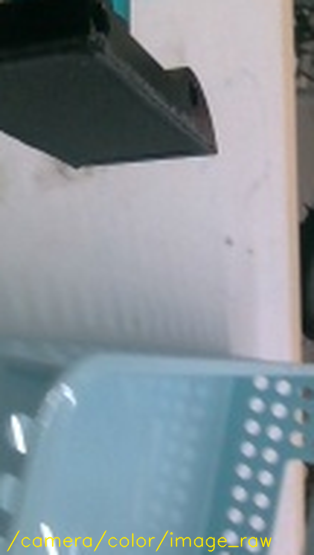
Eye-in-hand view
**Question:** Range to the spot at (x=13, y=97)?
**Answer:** 3.2 in.

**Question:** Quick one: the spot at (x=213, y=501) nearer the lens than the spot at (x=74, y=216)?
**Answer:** No.

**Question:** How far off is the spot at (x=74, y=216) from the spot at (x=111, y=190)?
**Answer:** 1.1 in.

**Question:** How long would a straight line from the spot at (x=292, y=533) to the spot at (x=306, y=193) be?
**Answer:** 70.8 in.

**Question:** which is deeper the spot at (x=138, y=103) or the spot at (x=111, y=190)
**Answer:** The spot at (x=111, y=190).

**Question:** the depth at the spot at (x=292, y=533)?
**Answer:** 23.8 in.

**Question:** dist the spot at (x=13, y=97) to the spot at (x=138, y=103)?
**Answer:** 0.6 in.

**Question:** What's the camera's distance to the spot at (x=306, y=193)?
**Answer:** 89.3 in.

